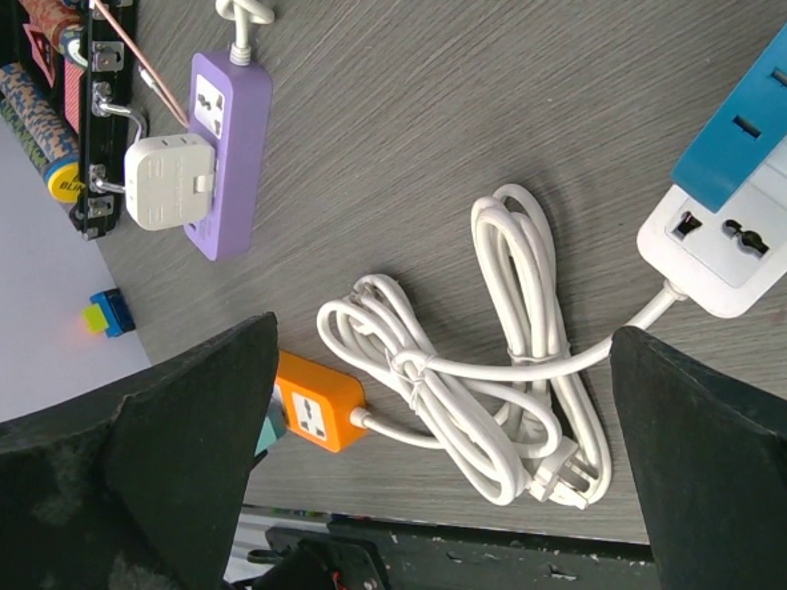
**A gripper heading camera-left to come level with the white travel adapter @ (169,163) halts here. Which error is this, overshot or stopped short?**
Stopped short

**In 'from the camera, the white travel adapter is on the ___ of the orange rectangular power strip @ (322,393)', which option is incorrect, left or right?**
Right

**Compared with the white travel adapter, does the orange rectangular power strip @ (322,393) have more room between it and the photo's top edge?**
Yes

